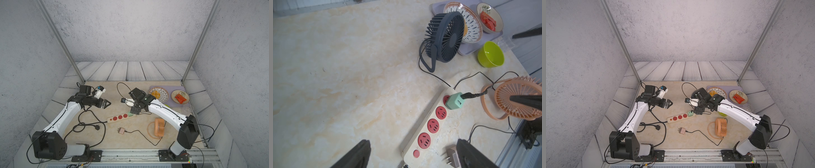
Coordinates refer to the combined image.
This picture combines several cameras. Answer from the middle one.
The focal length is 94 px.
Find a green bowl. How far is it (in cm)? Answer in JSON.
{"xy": [490, 55], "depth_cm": 42.5}
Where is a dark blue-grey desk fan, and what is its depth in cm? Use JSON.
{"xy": [446, 36], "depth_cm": 26.0}
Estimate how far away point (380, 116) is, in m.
0.258
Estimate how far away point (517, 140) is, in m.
0.369
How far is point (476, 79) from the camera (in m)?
0.389
